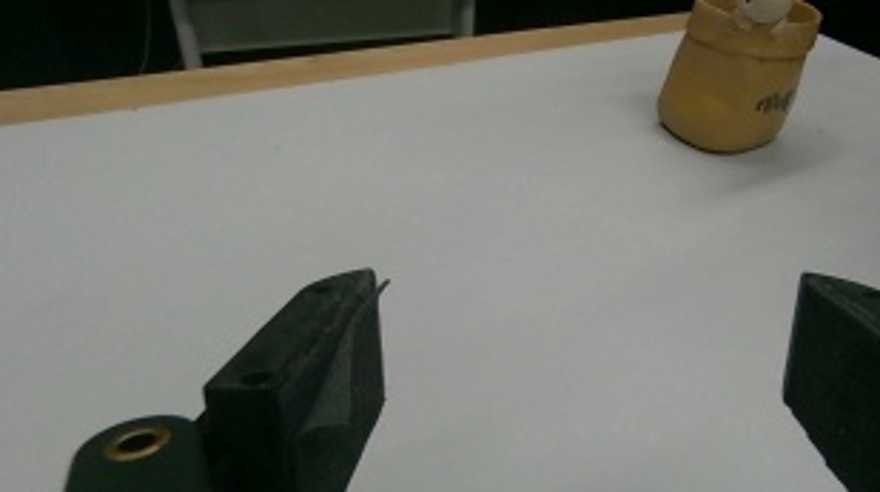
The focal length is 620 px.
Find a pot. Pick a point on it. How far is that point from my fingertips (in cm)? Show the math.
Where the fingertips would meet: pixel (577, 325), depth: about 11.4 cm
Pot: pixel (739, 78), depth: about 35.0 cm
Ahead = object depth - fingertip depth = 35.0 - 11.4 = 23.6 cm
Right of the fingertips: about 11.2 cm
Down from the fingertips: about -12.5 cm
Total distance = sqrt(ahead^2 + right^2 + down^2) = sqrt(23.6^2 + 11.2^2 + (-12.5)^2) = 29.0 cm
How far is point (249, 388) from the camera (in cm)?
6.4
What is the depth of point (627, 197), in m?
0.332
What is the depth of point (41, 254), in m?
0.248
